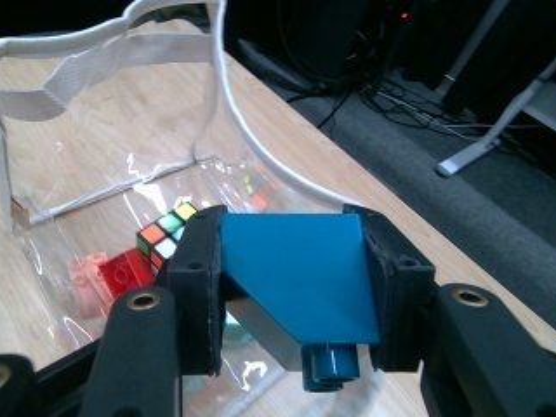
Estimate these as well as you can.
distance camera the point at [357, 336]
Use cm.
8 cm
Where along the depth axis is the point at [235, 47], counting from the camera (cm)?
176 cm
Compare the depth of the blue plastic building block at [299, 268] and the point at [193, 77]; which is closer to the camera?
the blue plastic building block at [299, 268]
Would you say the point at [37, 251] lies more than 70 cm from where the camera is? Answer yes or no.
no
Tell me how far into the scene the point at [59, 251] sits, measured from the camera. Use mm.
327 mm
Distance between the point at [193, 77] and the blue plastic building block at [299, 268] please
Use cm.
53 cm
